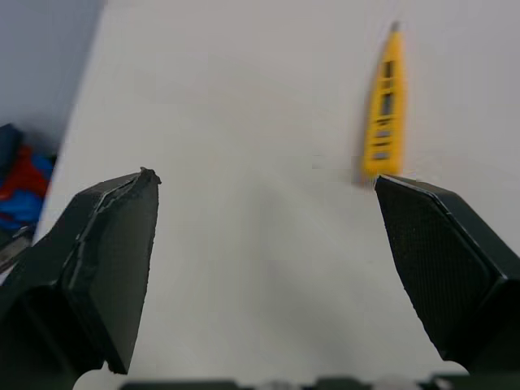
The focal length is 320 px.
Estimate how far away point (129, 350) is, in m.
0.07
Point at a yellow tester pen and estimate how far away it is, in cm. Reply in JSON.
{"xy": [385, 132], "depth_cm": 17.7}
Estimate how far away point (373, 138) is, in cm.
17.9
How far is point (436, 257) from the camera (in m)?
0.07
